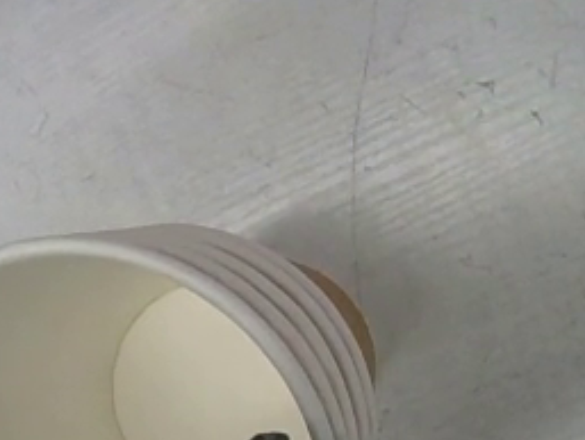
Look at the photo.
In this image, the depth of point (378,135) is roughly 27.7 cm.
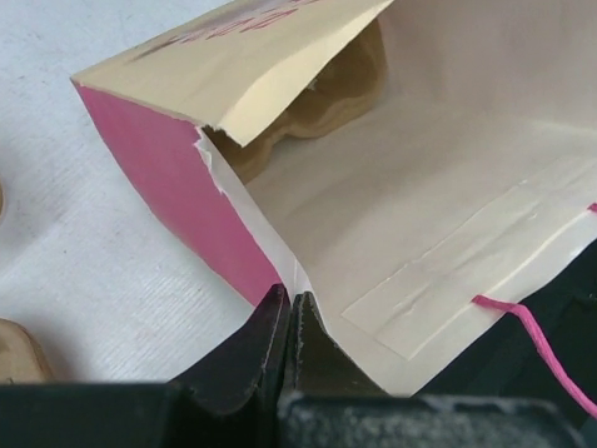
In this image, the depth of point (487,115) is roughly 30.4 cm.
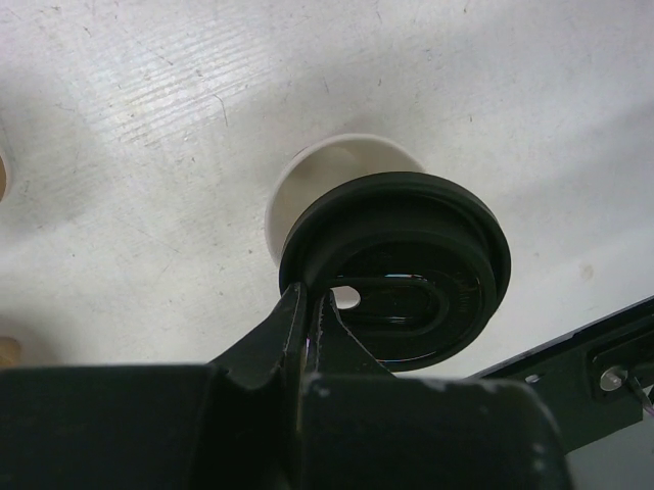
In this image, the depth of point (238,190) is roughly 27.5 cm.
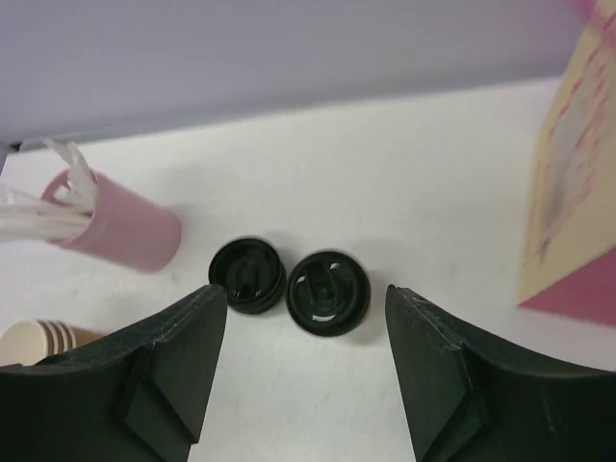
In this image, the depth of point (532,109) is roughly 46.6 cm.
